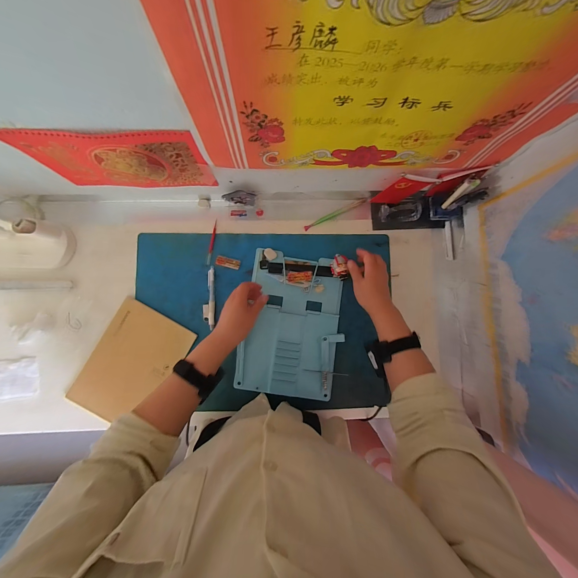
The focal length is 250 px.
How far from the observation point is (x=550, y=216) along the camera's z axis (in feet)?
1.23

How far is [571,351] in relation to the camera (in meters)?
0.35

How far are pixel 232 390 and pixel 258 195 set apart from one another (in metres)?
0.43

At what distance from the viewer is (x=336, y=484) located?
0.801 ft

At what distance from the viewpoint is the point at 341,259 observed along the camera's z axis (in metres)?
0.55

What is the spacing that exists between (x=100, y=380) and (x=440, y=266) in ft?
2.60

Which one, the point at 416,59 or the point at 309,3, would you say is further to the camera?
the point at 416,59

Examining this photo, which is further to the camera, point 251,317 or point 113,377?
point 113,377

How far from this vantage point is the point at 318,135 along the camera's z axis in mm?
373

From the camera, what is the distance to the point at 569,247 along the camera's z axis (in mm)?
352

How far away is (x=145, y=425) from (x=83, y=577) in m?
0.17

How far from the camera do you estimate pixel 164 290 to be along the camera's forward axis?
55.9 cm

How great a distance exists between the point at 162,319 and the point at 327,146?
468 millimetres

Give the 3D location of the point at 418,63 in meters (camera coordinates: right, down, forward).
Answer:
(0.135, -0.237, 0.265)

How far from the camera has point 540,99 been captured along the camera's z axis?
31.2 cm

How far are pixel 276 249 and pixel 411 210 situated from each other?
31.6 cm

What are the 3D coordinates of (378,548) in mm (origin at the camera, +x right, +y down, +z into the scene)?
(69, 200, 195)

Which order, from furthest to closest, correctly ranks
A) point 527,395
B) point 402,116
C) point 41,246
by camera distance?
point 41,246 → point 527,395 → point 402,116

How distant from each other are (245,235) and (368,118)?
324 millimetres

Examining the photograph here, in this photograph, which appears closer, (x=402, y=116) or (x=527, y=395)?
(x=402, y=116)

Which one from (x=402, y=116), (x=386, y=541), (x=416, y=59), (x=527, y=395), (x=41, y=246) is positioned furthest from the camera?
(x=41, y=246)

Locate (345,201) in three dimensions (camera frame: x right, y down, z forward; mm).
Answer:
(133, -206, 591)

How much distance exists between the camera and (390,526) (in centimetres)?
21.0
